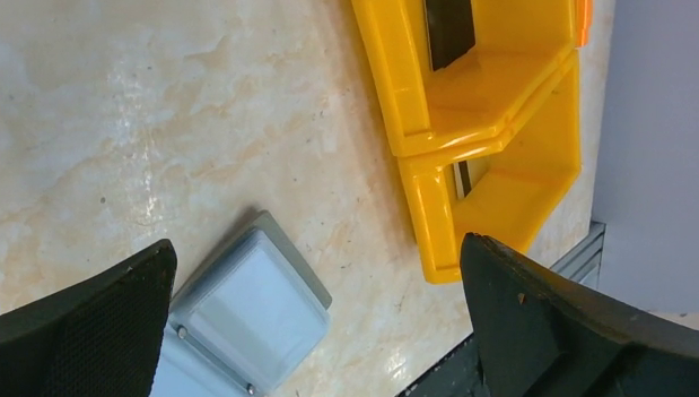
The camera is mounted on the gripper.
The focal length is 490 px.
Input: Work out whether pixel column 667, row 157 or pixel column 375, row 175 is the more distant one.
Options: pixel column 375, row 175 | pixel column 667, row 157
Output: pixel column 667, row 157
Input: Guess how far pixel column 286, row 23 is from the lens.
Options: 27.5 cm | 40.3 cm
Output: 27.5 cm
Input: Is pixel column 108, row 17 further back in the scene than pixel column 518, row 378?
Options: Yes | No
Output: Yes
